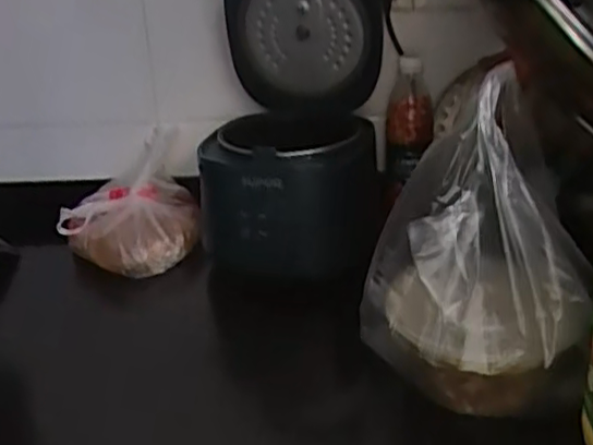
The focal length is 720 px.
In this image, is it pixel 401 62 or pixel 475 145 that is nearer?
pixel 475 145

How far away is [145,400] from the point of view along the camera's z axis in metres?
0.916

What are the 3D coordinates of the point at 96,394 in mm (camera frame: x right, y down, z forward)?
(-253, 217, 918)

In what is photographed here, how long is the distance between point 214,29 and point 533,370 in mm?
580

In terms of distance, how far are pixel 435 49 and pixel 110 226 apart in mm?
435

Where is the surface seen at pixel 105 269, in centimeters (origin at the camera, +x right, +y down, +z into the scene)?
(-22.9, 5.7, 87.1)

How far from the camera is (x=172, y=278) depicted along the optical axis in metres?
0.873

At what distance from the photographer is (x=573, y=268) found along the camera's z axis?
543 millimetres

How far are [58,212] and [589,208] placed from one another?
2.020 feet

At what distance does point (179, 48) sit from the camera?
103.5 cm

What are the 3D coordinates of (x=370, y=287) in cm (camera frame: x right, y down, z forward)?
(6.6, 5.8, 64.5)

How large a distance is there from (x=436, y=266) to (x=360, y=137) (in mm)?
254

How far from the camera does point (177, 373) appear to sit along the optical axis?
899 mm

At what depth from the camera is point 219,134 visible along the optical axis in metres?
0.821

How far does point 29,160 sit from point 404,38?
0.487 m

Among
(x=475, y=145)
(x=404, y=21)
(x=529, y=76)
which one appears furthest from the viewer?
(x=404, y=21)

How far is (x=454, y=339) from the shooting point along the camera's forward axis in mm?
560

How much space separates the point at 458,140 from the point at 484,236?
0.086m

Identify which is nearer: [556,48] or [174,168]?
[556,48]

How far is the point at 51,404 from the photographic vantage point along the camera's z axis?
0.925 metres

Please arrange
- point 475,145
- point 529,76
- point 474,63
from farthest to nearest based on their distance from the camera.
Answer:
point 474,63 → point 529,76 → point 475,145

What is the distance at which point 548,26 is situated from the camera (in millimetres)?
580
